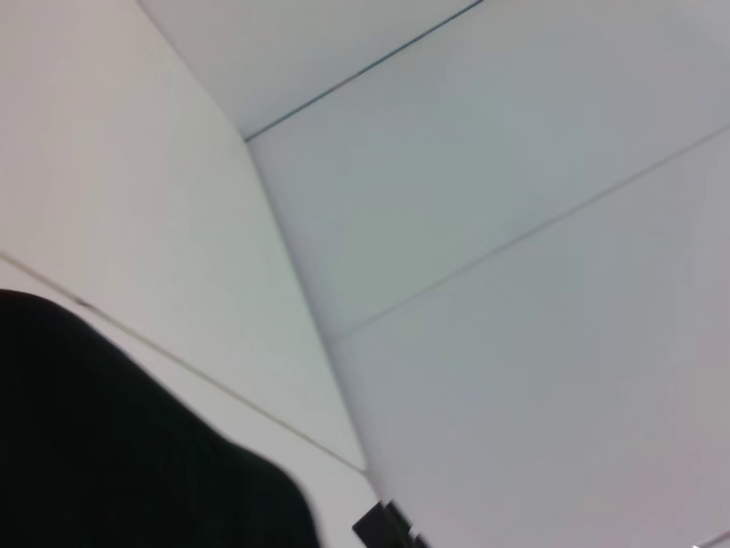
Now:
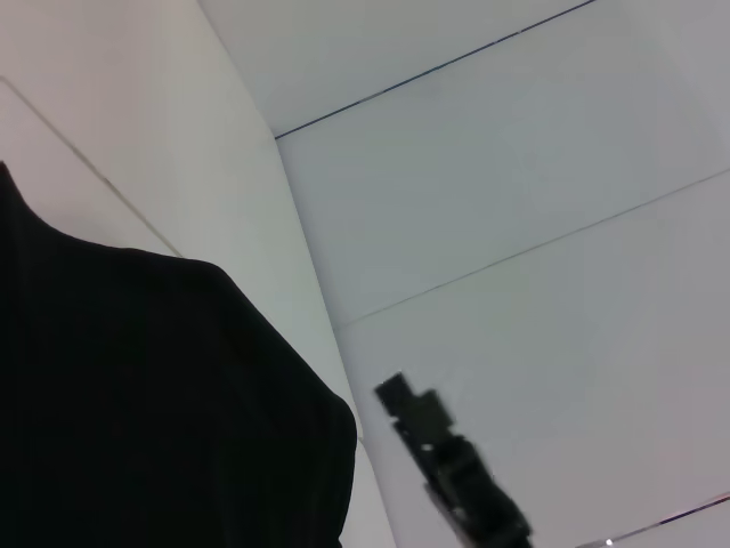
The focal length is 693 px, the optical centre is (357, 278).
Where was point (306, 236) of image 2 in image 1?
[287, 243]
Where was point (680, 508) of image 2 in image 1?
out of view
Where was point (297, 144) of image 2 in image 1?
[270, 141]
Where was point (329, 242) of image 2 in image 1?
[312, 247]
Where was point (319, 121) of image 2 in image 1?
[294, 113]
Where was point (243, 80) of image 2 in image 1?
[201, 75]
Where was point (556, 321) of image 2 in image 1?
[580, 312]
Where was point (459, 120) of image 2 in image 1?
[447, 93]
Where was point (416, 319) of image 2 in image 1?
[417, 324]
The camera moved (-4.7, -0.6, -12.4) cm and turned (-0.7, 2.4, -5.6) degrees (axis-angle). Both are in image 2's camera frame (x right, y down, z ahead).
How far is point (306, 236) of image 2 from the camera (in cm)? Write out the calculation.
In image 1: (287, 243)
Lens distortion: small
With the camera's turn undone = (287, 243) rotated by (0.7, -2.4, 5.6) degrees = (262, 226)
Parallax in x = 262 − 306 = -44 px
Pixels from centre = 262 − 357 = -95 px
Depth = (focal length × move right − pixels from centre × move ahead) ÷ parallax = (693 × (-4.7) − (-95) × (-12.4)) ÷ (-44) = (-3257.1 − 1178) ÷ (-44) = -4435.1 ÷ (-44) = 100.8 cm
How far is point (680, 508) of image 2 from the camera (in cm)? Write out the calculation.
In image 1: out of view, so can't triangulate
Depth ≈ 72.2 cm
